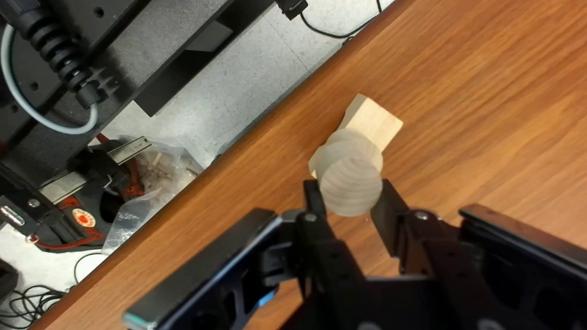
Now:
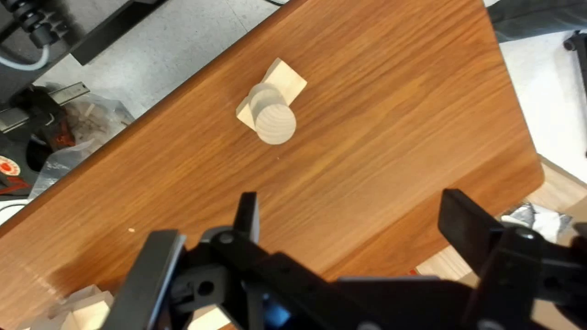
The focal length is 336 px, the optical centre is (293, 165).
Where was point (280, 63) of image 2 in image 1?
[366, 99]
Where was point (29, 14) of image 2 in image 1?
[75, 72]
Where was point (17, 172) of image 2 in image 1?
[93, 224]
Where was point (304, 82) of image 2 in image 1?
[399, 121]
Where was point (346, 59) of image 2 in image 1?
[455, 86]
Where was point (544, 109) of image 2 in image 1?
out of view
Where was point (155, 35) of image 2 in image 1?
[216, 82]
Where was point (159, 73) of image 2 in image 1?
[221, 117]
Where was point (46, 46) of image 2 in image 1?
[93, 106]
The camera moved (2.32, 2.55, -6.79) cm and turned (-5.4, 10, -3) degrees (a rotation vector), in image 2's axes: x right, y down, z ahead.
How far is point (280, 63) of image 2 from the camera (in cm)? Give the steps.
Same point in image 1: (366, 99)
Lens distortion: small
Without the rotation = (366, 99) rotated by (5.4, -10, 3) degrees = (311, 70)
Parallax in x = 311 - 280 = 31 px
Pixels from centre = 311 - 293 = 18 px
Depth = (focal length × move right - pixels from centre × move ahead) / parallax = (336 × 2.32 - 18 × (-6.79)) / 31 = (779.52 - (-122.22)) / 31 = 901.74 / 31 = 29.1 cm
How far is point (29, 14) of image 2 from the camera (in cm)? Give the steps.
Same point in image 1: (75, 72)
Lens distortion: small
Without the rotation = (75, 72) rotated by (5.4, -10, 3) degrees = (-23, 5)
Parallax in x = -23 - 29 = -52 px
Pixels from centre = -23 - 293 = -316 px
Depth = (focal length × move right - pixels from centre × move ahead) / parallax = (336 × 2.32 - (-316) × (-6.79)) / (-52) = (779.52 - 2145.64) / (-52) = -1366.12 / (-52) = 26.3 cm
